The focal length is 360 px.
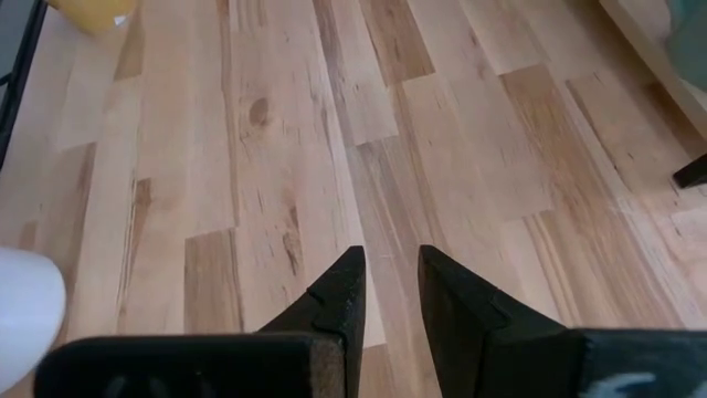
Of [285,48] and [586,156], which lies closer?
[586,156]

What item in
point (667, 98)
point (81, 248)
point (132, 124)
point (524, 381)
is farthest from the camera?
point (132, 124)

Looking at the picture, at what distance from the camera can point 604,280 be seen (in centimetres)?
21.2

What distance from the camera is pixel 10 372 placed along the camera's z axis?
8.73 inches

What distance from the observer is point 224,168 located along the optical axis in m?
0.290

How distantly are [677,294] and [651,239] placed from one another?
1.32 inches

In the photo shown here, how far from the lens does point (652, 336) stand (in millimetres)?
36

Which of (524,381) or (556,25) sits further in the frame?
(556,25)

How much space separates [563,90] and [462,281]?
9.96 inches

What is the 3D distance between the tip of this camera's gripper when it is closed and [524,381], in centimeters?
6.0

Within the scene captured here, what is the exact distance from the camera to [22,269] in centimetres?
23.5

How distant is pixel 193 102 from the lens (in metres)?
0.326

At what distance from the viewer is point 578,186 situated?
23.8 centimetres

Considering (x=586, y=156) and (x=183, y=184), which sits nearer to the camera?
(x=586, y=156)

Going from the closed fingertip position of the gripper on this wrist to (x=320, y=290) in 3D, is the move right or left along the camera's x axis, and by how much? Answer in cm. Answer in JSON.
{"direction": "left", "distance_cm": 1.9}

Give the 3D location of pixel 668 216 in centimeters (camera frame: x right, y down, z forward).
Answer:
(19.2, 1.0, 22.1)

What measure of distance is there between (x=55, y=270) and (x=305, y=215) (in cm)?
18.6

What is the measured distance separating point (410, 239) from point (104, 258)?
23.2cm

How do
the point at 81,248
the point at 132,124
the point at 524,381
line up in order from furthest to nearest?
the point at 132,124 → the point at 81,248 → the point at 524,381

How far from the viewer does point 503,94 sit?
0.277 meters

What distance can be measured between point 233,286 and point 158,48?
27.5 cm

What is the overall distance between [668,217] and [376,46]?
0.250 metres

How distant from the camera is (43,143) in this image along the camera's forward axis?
33.4 cm

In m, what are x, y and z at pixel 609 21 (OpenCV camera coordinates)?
(0.203, -0.146, 0.290)

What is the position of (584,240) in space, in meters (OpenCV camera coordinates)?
(0.141, 0.025, 0.223)

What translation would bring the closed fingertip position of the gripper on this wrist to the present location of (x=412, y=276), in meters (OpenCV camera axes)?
(0.023, 0.030, 0.122)

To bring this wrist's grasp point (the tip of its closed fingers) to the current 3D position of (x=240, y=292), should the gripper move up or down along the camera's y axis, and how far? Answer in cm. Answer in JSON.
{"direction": "down", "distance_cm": 4.4}
